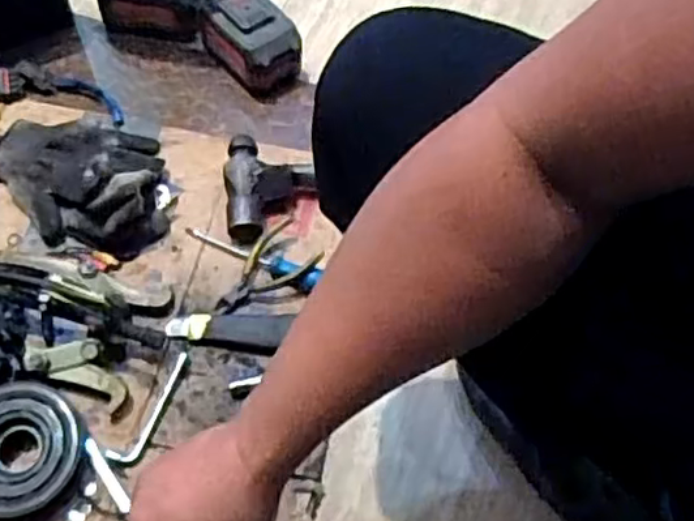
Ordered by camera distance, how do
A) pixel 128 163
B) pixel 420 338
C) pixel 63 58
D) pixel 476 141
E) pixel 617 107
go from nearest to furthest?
pixel 617 107, pixel 476 141, pixel 420 338, pixel 128 163, pixel 63 58

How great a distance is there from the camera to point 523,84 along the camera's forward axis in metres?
0.35

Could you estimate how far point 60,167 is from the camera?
0.85 meters

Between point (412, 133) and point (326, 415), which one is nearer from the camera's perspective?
point (326, 415)

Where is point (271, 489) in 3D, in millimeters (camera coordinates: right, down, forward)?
(-42, 126, 453)

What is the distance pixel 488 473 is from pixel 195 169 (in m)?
0.44

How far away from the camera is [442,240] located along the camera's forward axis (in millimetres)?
370

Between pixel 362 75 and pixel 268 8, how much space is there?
50.9 centimetres

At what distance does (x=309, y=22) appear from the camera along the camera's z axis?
3.478 feet

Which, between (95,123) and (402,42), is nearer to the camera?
(402,42)

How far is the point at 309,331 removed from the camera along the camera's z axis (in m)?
0.43

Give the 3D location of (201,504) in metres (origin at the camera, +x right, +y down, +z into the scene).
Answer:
(-0.081, 0.134, 0.451)

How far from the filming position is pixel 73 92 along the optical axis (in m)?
0.95

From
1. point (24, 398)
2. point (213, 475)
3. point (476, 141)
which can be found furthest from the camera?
point (24, 398)

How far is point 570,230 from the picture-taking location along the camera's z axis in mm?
374

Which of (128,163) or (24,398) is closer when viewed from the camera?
(24,398)

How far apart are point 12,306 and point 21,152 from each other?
19.2 cm

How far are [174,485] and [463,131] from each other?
0.844 ft

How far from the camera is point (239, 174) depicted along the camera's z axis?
84.4cm

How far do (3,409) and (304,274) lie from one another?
30.5 centimetres

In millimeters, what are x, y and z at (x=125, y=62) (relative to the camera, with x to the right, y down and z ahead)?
(-282, -253, 996)

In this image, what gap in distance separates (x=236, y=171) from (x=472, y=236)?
513 millimetres

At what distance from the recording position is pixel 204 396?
762 mm
